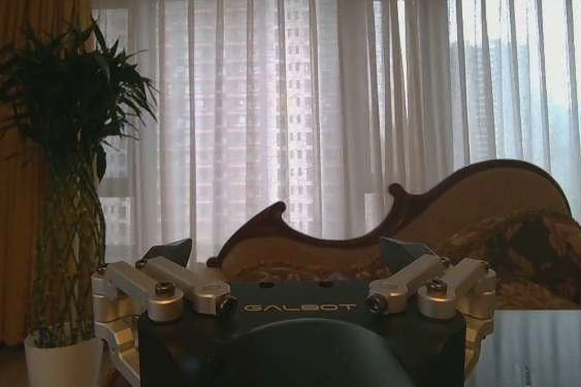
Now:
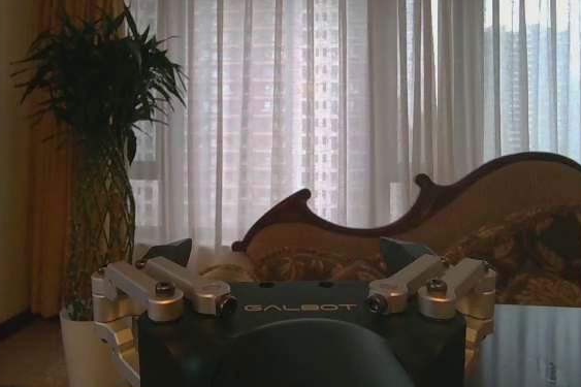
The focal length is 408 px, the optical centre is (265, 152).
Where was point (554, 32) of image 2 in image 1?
[515, 45]
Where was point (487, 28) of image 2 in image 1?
[452, 41]
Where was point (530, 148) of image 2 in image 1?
[497, 156]
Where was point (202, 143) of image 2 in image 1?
[176, 160]
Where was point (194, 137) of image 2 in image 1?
[167, 153]
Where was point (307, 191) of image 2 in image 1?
[282, 203]
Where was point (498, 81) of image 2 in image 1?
[465, 92]
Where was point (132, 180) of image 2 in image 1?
[102, 197]
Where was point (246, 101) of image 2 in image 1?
[219, 115]
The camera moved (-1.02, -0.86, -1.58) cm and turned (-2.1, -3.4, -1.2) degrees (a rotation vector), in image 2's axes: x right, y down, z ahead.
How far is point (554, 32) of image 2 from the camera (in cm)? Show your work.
In image 1: (515, 45)
Lens distortion: small
Corrected for the turn = (515, 45) rotated by (2.1, 3.4, 1.2) degrees = (555, 30)
Shift in y = 30 - 32 = -2 px, too small to triangulate
Depth by eye ≈ 244.2 cm
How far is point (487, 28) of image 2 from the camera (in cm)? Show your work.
In image 1: (452, 41)
Lens distortion: small
Corrected for the turn = (452, 41) rotated by (2.1, 3.4, 1.2) degrees = (487, 26)
Shift in y = 26 - 28 = -2 px, too small to triangulate
Depth by eye ≈ 247.8 cm
